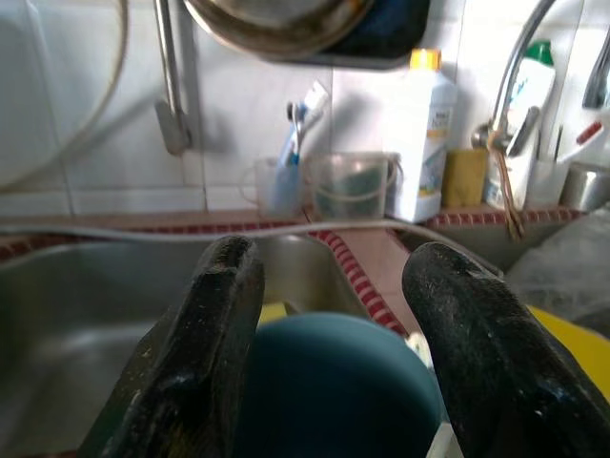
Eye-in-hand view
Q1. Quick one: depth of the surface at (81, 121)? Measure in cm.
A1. ~49.9 cm

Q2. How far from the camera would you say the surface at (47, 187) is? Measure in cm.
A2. ~52.0 cm

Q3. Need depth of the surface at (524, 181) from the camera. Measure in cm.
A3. ~58.1 cm

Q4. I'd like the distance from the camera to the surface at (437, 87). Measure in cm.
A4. ~47.8 cm

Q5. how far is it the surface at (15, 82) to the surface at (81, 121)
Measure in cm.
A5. ~8.1 cm

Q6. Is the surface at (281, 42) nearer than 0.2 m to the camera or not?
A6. nope

